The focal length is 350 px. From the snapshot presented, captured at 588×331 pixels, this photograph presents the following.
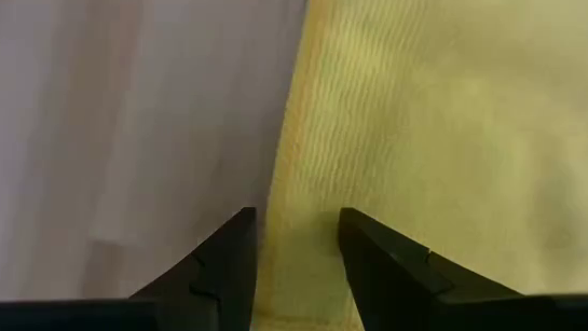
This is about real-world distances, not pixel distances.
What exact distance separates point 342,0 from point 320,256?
3.27 inches

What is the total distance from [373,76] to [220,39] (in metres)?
0.051

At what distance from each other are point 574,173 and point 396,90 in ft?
0.214

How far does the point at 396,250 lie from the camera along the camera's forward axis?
79 millimetres

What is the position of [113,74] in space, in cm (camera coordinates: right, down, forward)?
(-5.9, -2.9, 11.0)

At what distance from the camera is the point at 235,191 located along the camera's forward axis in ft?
0.375

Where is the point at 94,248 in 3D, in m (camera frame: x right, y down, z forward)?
(-0.066, 0.028, 0.112)

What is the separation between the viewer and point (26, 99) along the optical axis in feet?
0.357

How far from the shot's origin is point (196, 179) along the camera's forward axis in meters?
0.113

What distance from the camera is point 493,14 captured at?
0.381ft

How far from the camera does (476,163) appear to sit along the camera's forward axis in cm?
11.8

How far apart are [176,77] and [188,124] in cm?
1.6

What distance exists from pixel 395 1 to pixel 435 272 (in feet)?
0.282

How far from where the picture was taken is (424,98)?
116mm

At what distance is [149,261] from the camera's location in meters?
0.114

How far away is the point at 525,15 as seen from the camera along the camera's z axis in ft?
0.383

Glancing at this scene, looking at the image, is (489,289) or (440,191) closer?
(489,289)

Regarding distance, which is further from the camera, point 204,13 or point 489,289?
point 204,13

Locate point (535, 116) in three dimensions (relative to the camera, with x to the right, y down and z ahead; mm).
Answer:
(79, -16, 119)

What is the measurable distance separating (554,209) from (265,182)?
3.77 inches
